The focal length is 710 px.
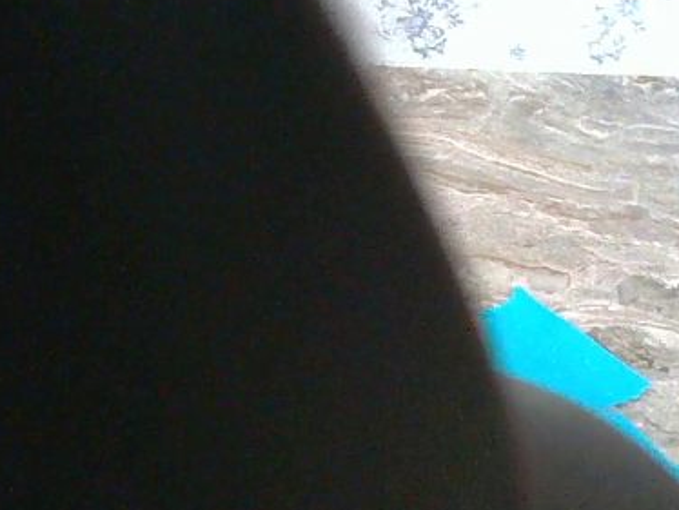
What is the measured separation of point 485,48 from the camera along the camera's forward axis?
18.41 inches

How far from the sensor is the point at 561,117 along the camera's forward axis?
441 mm

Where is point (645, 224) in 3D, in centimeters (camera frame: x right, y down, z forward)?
(16.7, -1.7, 37.7)

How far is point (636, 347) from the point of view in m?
0.324

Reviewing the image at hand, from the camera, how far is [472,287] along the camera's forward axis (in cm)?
35.3

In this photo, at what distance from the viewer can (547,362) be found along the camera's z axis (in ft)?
1.046

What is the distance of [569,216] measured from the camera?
38.3 centimetres

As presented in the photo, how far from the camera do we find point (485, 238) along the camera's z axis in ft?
1.230

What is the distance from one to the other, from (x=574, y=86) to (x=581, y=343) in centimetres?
21.0

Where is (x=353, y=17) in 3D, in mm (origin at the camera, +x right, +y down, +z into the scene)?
(9, -152, 462)

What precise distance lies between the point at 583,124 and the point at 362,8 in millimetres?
157

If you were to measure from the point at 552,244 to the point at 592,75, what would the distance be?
0.535 ft

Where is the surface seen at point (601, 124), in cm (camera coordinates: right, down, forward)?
(16.4, -8.1, 43.5)

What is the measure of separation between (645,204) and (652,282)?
58 millimetres

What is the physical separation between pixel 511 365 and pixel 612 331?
5.6cm

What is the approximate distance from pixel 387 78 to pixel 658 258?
0.213m

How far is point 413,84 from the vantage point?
1.539ft

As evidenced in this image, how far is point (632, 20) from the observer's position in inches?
17.43
